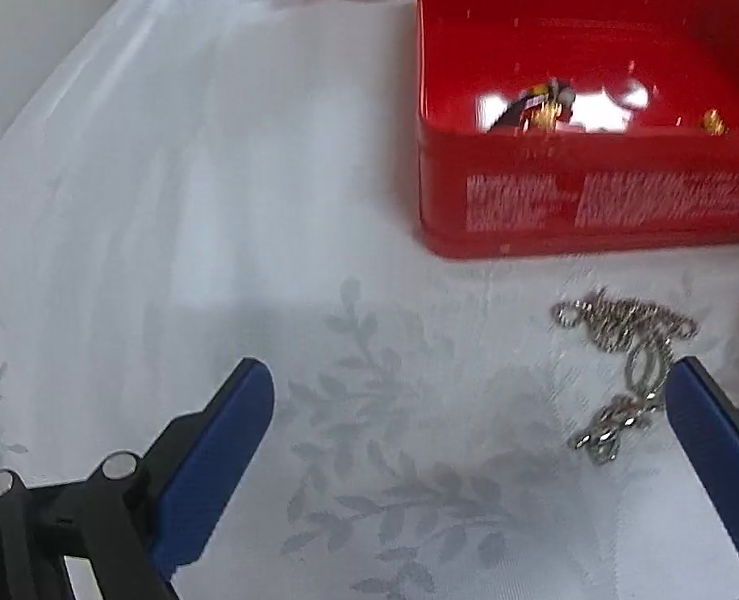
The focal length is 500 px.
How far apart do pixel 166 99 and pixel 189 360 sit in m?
0.217

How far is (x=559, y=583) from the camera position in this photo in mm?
134

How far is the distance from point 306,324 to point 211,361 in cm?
4.3

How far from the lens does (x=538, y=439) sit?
0.162 meters

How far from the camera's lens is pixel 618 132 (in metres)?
0.145

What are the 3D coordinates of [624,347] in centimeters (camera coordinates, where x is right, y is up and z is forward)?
(9.7, -2.1, 17.3)

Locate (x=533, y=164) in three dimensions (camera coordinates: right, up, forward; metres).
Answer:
(0.056, 0.047, 0.160)

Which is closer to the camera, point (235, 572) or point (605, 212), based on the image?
point (235, 572)

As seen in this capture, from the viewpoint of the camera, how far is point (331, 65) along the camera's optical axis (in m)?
0.309

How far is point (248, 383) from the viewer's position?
11.1 cm

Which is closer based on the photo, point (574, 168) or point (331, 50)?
point (574, 168)

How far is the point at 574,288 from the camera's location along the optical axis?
0.192 metres

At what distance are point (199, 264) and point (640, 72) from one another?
0.301m

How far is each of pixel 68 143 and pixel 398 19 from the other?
27.5cm

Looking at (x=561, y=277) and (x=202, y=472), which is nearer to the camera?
(x=202, y=472)

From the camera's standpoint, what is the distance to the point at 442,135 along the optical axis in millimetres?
157

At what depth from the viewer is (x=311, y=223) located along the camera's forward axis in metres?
0.232
